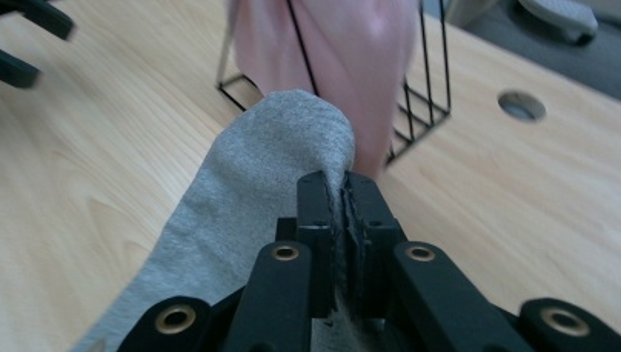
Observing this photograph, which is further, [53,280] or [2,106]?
[2,106]

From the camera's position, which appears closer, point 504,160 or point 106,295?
point 106,295

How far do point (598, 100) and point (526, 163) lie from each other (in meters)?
0.151

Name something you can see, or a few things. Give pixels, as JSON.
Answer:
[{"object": "cloth", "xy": [263, 165]}]

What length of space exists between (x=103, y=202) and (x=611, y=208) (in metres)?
0.431

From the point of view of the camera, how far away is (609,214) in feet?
0.936

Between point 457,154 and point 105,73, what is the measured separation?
388 mm

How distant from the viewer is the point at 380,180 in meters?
0.297

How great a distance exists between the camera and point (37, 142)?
309 mm

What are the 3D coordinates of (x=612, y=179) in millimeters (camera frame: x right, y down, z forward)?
(277, 3, 309)

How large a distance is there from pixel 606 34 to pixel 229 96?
1.941 meters

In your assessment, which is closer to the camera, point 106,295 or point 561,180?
point 106,295

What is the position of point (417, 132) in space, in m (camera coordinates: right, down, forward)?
(0.106, -0.043, 0.334)

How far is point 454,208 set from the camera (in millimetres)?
283

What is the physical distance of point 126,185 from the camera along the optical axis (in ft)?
0.933

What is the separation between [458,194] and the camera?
0.291 meters

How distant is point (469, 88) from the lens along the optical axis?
0.379 meters

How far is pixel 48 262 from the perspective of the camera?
9.53 inches
